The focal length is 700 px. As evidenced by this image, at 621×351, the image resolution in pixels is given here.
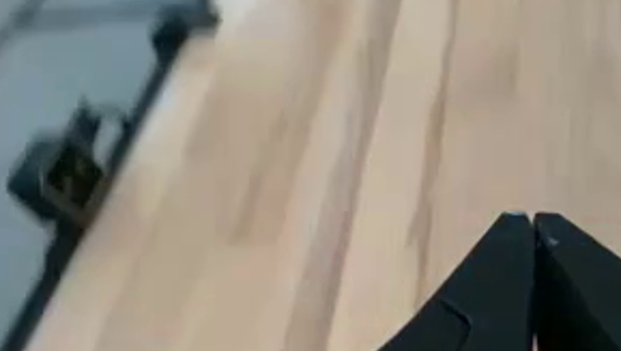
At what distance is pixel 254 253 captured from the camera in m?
0.433

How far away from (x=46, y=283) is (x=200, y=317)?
0.392 feet

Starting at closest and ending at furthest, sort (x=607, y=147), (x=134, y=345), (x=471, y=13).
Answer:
1. (x=607, y=147)
2. (x=134, y=345)
3. (x=471, y=13)

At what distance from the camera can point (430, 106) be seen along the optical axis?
0.460m

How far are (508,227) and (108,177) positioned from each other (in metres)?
0.455

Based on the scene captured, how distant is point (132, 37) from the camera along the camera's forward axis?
2.349 meters

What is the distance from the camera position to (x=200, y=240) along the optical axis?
458 mm

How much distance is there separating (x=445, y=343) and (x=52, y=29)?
268.7 centimetres

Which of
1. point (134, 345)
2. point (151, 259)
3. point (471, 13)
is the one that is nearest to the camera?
point (134, 345)

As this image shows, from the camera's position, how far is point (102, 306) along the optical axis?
0.450 metres

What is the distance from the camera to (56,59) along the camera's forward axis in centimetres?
241.2

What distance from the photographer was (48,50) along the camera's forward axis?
246.0 centimetres

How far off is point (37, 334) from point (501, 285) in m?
0.425

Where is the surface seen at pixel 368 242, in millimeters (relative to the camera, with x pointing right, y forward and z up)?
(35, 407, -38)

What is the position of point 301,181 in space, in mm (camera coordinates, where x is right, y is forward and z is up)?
(-3, 457, -4)

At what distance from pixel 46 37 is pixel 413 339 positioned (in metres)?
2.662

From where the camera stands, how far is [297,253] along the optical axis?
421mm

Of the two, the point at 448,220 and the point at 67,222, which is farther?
the point at 67,222

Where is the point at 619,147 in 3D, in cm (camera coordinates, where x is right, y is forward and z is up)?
(18.1, 38.1, 1.5)

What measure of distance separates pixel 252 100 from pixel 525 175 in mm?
222

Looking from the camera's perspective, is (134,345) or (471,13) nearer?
(134,345)

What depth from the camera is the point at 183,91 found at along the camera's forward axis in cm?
56.8

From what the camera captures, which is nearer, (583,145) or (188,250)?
(583,145)
